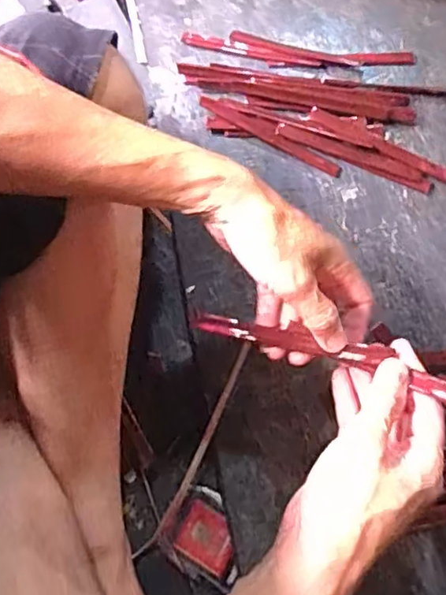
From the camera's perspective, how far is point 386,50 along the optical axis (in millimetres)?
568

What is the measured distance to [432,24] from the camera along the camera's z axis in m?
0.570

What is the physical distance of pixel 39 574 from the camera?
452 millimetres

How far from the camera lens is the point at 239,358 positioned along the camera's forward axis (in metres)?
0.539

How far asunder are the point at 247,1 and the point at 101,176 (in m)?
0.347

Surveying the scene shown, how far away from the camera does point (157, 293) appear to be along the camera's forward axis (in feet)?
1.913

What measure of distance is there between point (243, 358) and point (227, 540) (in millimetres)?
143

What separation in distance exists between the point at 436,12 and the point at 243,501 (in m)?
0.496

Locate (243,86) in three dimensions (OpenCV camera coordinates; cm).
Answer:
(2.1, -20.8, 56.1)

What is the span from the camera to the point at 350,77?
55.9 cm

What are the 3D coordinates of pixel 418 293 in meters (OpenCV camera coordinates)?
(0.173, -0.008, 0.544)

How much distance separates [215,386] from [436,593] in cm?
22.3

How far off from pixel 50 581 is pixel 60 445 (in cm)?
8.2

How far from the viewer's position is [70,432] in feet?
1.577

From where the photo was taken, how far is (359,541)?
0.364 meters

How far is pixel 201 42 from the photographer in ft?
1.887

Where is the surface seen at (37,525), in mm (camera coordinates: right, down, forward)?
(-127, 148, 470)
